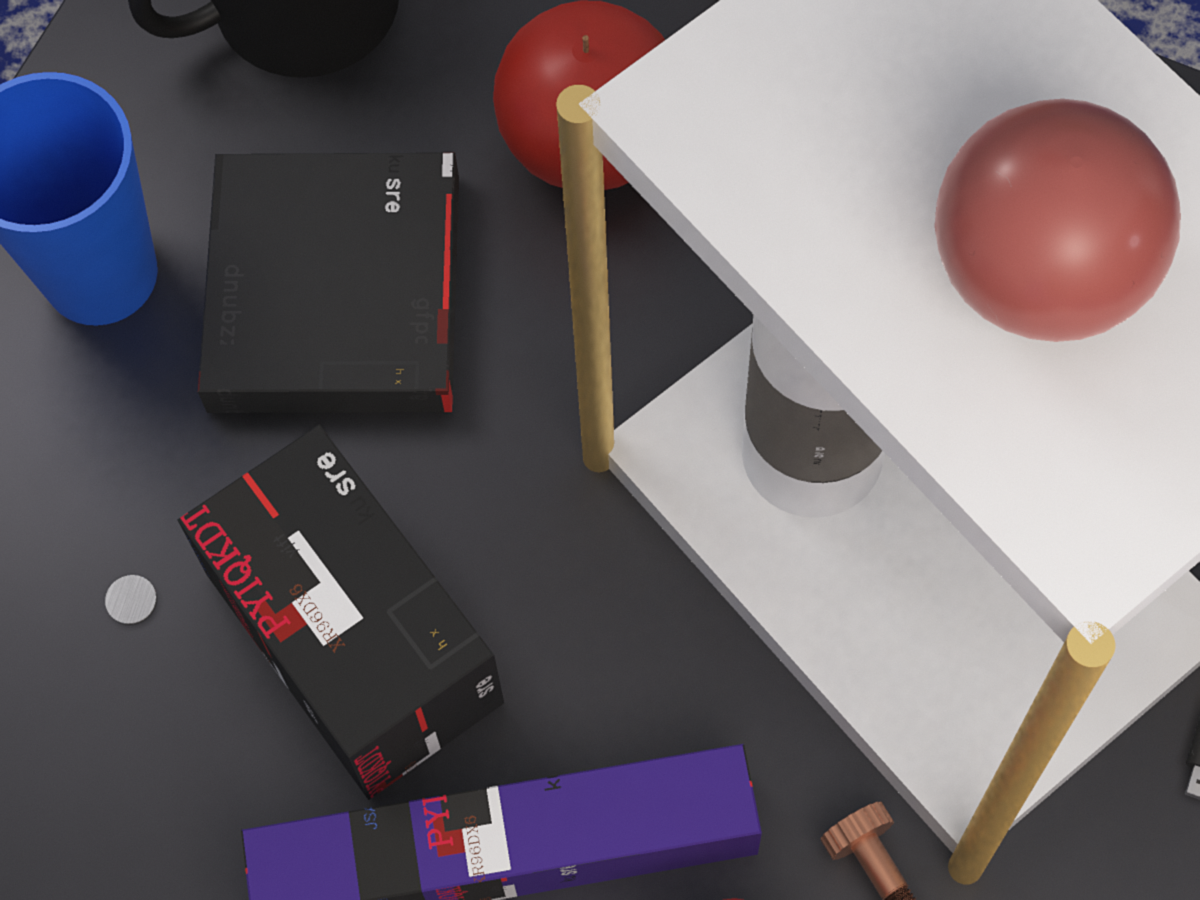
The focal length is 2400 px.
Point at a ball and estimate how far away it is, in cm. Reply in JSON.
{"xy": [1058, 220], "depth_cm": 66.5}
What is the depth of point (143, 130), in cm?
110.2
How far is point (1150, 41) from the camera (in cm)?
195.5
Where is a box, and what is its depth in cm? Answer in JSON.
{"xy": [516, 835], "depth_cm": 93.6}
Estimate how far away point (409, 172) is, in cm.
106.3
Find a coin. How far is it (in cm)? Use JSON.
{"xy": [131, 599], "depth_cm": 101.5}
